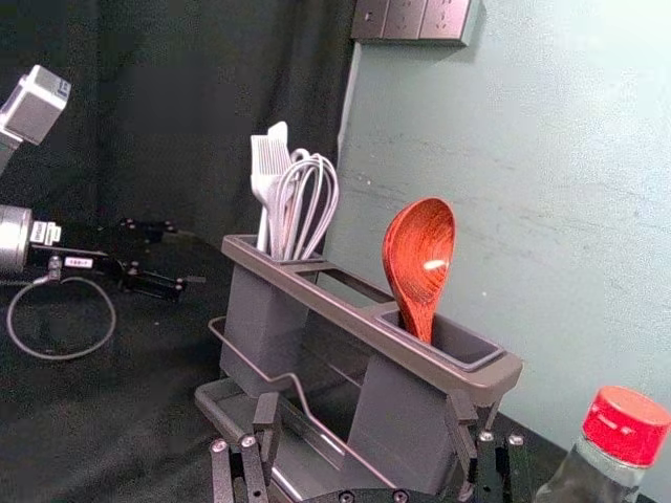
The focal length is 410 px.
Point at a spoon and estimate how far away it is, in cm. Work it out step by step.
Location: (417, 245)
Edges: (402, 319), (428, 198)
Apparent size = √((428 - 402)² + (319 - 198)²) = 124 px
True size ≈ 7.6 cm
Distance = focal length · true size / apparent size = 410 · 7.6 / 124 = 25.1 cm
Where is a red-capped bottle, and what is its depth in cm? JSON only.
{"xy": [625, 429], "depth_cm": 18.0}
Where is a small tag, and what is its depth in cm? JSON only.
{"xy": [78, 262], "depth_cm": 36.4}
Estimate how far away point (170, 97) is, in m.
0.774
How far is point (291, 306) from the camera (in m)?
0.326
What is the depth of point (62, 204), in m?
0.729
